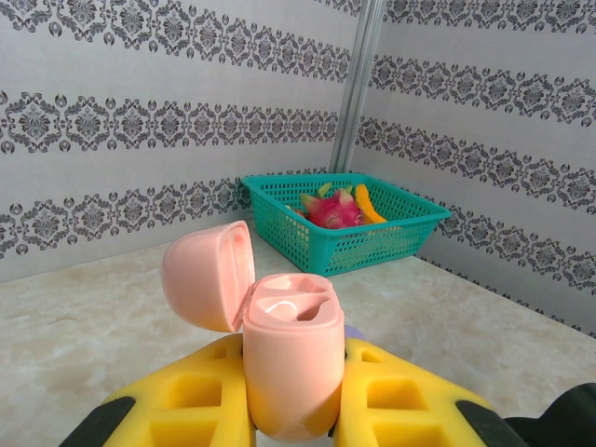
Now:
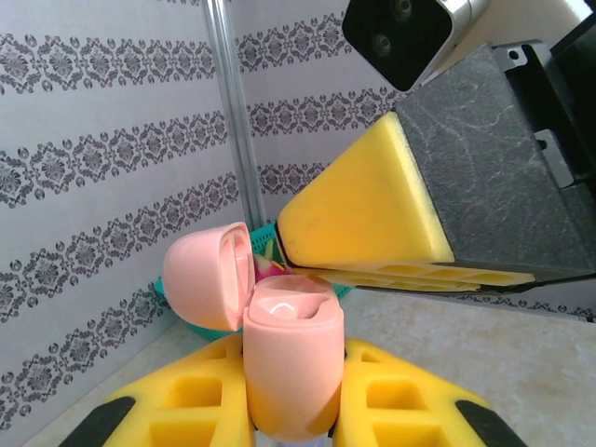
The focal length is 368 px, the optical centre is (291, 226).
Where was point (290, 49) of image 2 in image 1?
[441, 10]
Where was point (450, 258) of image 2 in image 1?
out of view
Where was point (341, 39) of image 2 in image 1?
[499, 13]
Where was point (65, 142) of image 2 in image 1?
[224, 17]
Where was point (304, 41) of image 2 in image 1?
[459, 5]
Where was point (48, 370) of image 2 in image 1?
[141, 208]
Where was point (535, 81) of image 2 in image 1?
out of view
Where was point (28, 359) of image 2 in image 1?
[131, 190]
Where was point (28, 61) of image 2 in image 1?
out of view
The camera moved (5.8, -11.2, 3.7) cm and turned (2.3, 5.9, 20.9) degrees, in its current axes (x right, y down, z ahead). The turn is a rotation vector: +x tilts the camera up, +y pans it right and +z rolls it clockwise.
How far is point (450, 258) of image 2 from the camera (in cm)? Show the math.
In image 1: out of view, so can't triangulate
Depth by eye ≈ 7.2 cm
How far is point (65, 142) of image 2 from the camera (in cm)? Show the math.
In image 1: (224, 17)
Lens distortion: small
Corrected for the turn = (224, 17) rotated by (-2.3, -5.9, -20.9) degrees = (117, 74)
Shift in y = 74 - 142 = -68 px
Pixels from centre = 74 - 226 = -152 px
Depth = (focal length · move down - pixels from centre · move ahead) / shift = (368 · (-11.2) - (-152) · 3.7) / (-68) = (-4121.6 - (-562.4)) / (-68) = -3559.2 / (-68) = 52.3 cm
